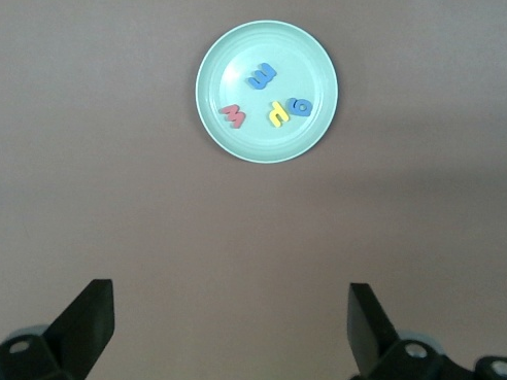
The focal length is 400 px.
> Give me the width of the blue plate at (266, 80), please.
19.9 cm
